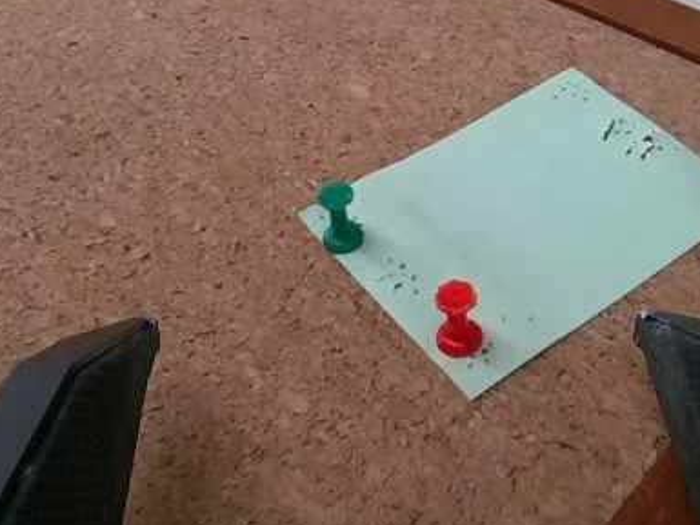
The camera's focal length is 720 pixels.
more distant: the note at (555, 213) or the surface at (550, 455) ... note at (555, 213)
